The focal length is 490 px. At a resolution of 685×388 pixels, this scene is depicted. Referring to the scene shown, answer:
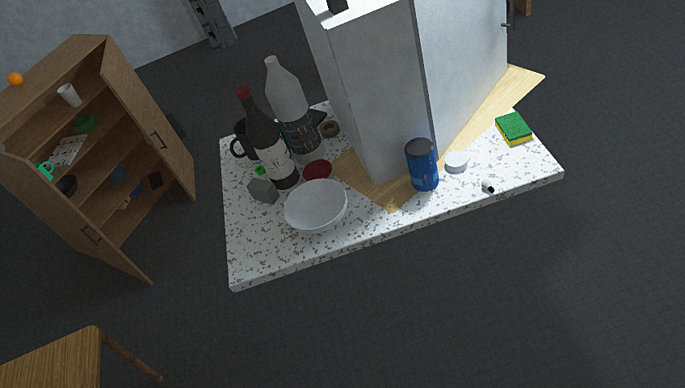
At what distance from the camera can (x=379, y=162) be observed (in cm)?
116.8

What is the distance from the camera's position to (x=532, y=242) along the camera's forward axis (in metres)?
2.02

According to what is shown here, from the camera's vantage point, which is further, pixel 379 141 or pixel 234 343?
pixel 234 343

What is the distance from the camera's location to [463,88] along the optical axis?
119.8 cm

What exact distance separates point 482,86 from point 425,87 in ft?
0.96

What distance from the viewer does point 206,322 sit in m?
2.18

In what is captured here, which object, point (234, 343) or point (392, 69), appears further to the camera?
point (234, 343)

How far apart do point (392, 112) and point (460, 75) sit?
0.22m

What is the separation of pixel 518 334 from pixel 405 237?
2.094 feet

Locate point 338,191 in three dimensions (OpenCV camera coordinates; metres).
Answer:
(-0.009, -0.007, 1.190)

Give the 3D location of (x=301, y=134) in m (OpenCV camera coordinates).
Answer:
(-0.105, -0.153, 1.254)

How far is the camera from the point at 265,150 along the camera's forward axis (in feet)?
3.90

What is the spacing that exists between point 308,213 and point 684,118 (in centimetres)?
200.0

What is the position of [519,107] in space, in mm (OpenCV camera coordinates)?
(937, -459, 2573)

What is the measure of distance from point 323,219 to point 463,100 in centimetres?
45.8

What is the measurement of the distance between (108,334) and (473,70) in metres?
2.02

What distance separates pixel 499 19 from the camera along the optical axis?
1.23 metres

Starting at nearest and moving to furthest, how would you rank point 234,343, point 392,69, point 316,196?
point 392,69 → point 316,196 → point 234,343

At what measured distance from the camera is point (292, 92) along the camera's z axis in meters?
1.17

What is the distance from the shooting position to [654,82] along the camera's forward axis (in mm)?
2444

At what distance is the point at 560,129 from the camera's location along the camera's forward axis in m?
2.40

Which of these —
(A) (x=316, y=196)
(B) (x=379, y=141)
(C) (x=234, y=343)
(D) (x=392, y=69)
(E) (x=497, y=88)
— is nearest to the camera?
(D) (x=392, y=69)

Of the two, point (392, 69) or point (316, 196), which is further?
point (316, 196)
